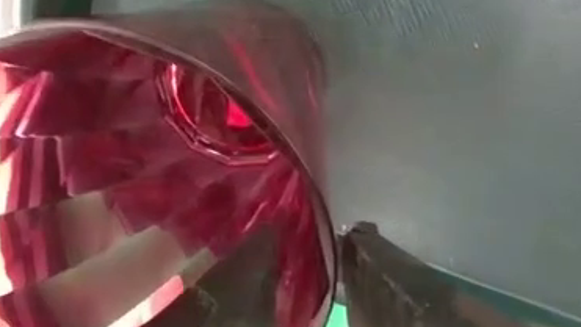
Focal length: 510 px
* **camera range to pixel 536,240 (mm):** 216
* **pixel 564,133 depth value (mm):** 195
* **direct distance pixel 536,240–pixel 562,279 (mm):** 23
